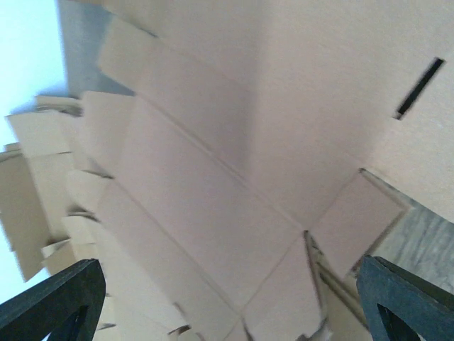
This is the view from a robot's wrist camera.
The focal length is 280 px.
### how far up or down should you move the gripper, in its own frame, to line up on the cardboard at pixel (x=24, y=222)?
down 14.9cm

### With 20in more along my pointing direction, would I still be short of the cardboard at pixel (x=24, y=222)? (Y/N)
N

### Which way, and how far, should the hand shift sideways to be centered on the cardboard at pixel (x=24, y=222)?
left 28.4cm

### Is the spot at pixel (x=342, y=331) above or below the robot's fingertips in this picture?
below

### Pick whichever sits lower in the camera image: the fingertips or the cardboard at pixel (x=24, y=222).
the fingertips

